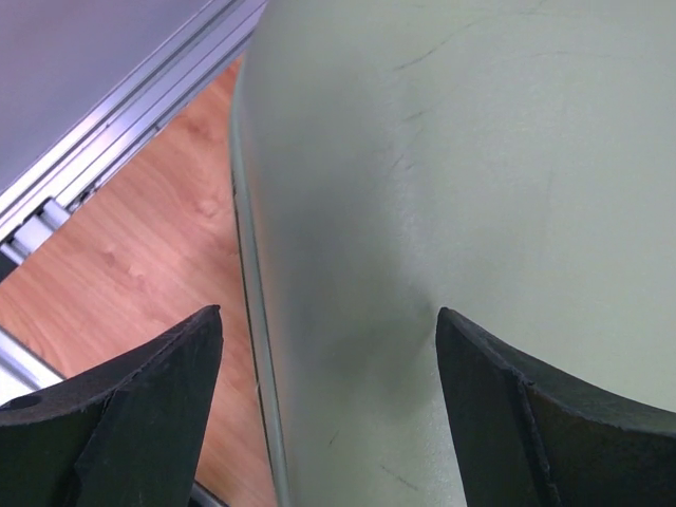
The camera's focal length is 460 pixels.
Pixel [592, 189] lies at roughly 191 mm from the camera.
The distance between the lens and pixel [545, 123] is 190 mm.
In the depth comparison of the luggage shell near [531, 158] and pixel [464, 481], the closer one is pixel [464, 481].
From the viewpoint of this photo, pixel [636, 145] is 194 mm away.
